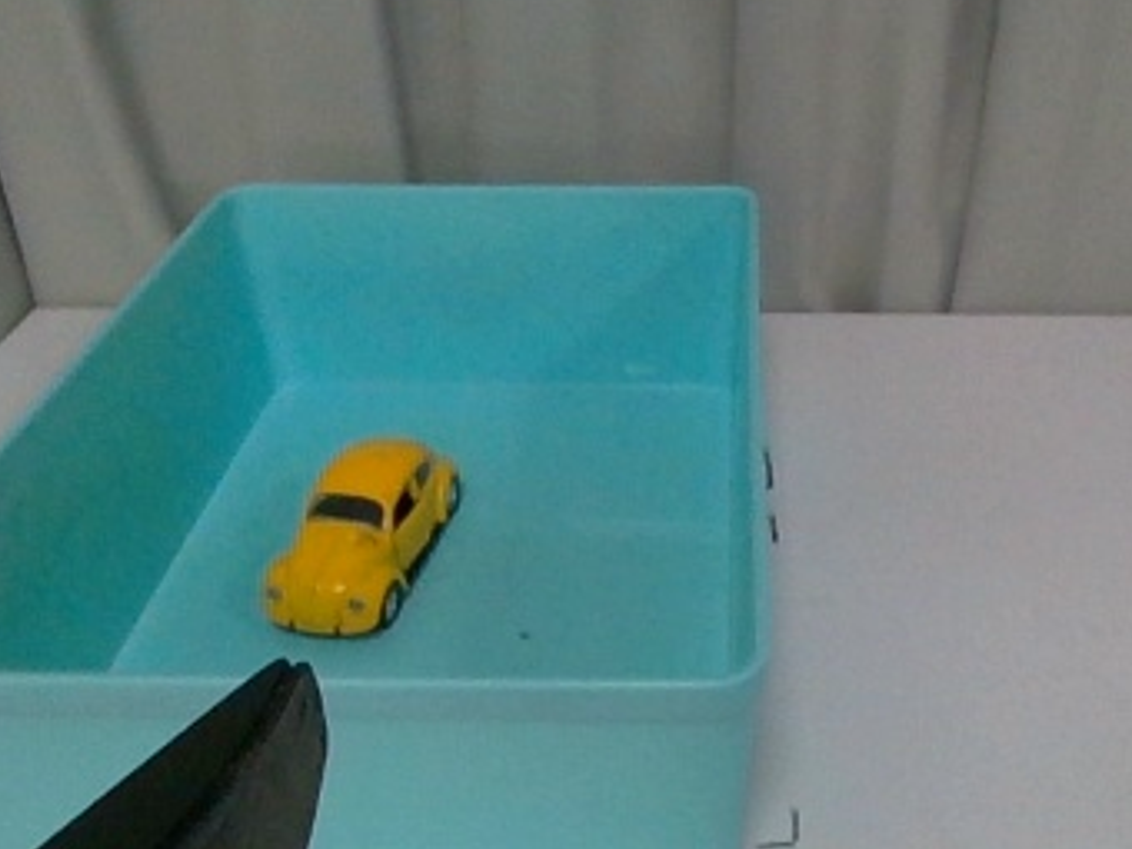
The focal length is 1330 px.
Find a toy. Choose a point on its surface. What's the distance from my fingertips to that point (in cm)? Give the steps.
Where the fingertips would meet: at (834, 672), depth ≈ 10.2 cm
Toy: at (364, 534), depth ≈ 47.4 cm
Forward = object depth − fingertip depth = 47.4 − 10.2 = 37.2 cm
Right of the fingertips ≈ -13.5 cm
Down from the fingertips ≈ 2.9 cm
Total distance = √(forward² + right² + down²) = √(37.2² + (-13.5)² + 2.9²) = 39.7 cm
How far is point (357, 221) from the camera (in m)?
0.58
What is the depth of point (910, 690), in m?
0.47
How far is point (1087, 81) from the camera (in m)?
0.60
